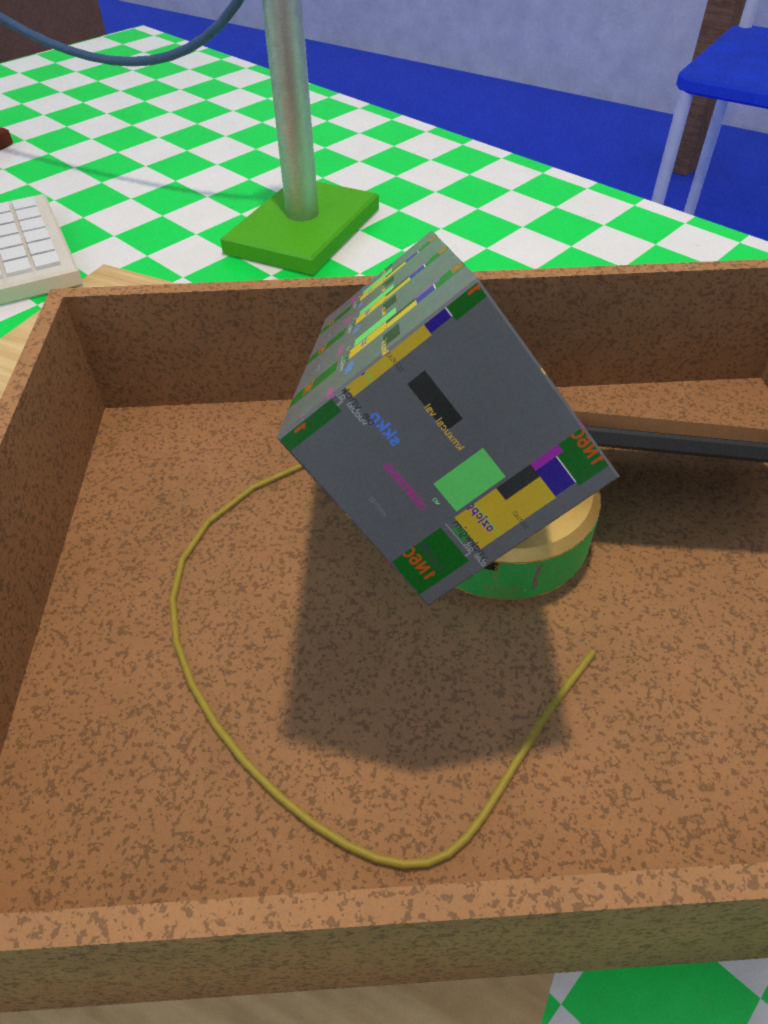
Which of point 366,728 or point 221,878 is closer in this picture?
point 221,878

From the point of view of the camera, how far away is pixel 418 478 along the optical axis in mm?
209

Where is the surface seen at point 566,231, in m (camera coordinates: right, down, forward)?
(0.139, -0.214, 0.564)

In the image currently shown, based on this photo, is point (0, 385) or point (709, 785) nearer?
point (709, 785)

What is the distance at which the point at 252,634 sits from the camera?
32.1 centimetres

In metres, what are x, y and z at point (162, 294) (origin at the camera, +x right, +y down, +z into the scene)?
(-0.112, -0.110, 0.373)

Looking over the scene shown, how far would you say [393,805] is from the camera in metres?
0.27

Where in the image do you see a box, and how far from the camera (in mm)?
[437,423], 202 mm

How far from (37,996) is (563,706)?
7.94 inches

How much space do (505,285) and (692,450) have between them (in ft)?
0.44

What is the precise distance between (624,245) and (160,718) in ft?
1.52

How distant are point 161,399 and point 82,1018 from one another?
29.5 centimetres

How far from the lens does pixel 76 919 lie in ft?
0.60

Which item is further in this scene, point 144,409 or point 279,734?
point 144,409

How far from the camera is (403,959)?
210mm

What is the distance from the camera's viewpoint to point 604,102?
262.9 centimetres

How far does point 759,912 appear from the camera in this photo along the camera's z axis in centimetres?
19.3

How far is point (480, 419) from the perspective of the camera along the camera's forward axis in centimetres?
20.2
